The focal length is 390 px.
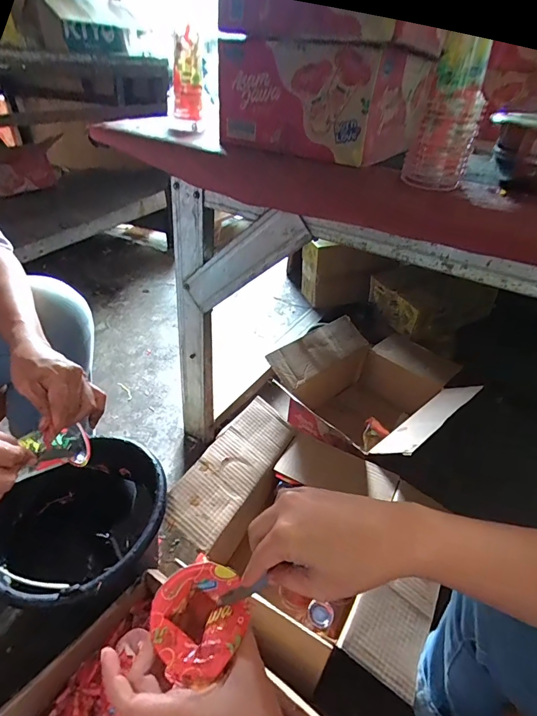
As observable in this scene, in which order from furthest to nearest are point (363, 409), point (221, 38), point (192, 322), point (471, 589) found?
1. point (363, 409)
2. point (192, 322)
3. point (221, 38)
4. point (471, 589)

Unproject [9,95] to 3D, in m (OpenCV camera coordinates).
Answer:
(-1.243, -1.257, 1.886)

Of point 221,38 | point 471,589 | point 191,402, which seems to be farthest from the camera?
point 191,402

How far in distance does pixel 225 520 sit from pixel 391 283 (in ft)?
2.920

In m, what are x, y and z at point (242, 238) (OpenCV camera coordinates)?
(-0.042, -0.196, 0.647)

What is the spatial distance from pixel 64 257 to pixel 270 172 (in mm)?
1526

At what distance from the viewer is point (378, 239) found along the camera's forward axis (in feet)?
1.718

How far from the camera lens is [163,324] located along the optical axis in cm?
142.6

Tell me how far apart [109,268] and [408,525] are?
76.92 inches

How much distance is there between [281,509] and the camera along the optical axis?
26.5cm

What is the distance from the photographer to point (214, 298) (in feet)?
2.456

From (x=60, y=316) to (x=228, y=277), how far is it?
28.2 cm

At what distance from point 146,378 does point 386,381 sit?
713 millimetres

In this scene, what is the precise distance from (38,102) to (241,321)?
152.9cm

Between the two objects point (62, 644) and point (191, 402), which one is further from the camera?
point (191, 402)

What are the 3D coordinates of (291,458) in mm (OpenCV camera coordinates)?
(48, 211, 822)

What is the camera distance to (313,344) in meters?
1.079

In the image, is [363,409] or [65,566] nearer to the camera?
[65,566]

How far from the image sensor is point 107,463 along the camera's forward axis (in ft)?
2.394

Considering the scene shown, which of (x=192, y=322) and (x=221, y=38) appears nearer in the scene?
(x=221, y=38)

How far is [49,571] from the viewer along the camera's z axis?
0.648 m

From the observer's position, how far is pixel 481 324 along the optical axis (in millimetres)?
1255

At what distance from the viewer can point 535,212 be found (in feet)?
1.429
